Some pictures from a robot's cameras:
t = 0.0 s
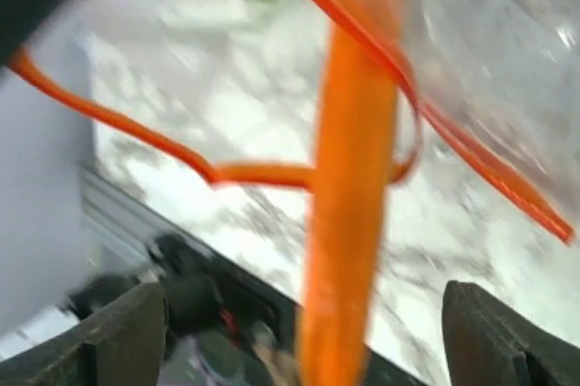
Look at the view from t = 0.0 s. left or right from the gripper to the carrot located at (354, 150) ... Right
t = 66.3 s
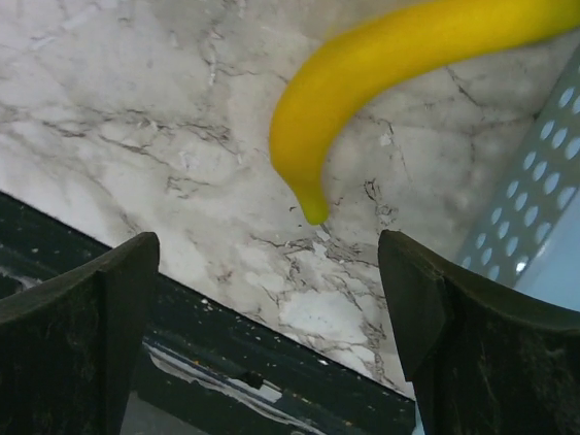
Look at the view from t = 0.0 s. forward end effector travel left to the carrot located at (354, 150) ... 2.8 inches
